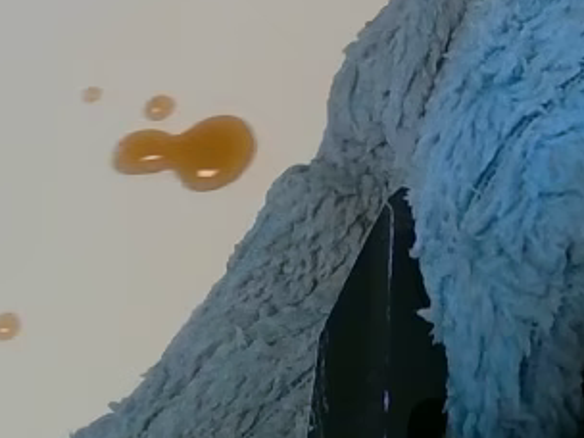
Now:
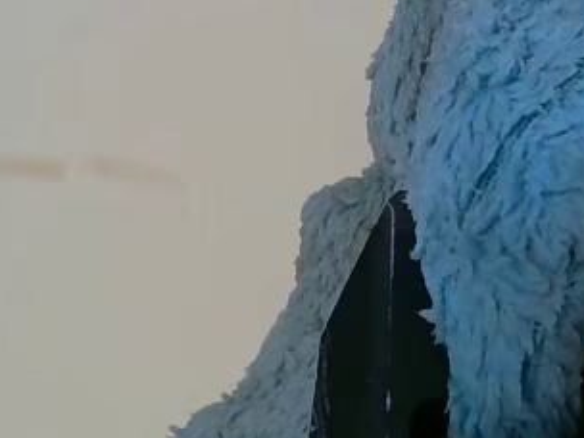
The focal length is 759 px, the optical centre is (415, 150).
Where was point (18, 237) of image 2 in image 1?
out of view
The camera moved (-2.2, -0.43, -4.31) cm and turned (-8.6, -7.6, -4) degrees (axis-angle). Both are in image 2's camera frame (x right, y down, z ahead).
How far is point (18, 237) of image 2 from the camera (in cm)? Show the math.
Match in image 1: out of view, so can't triangulate
Depth by eye ~ 21.0 cm
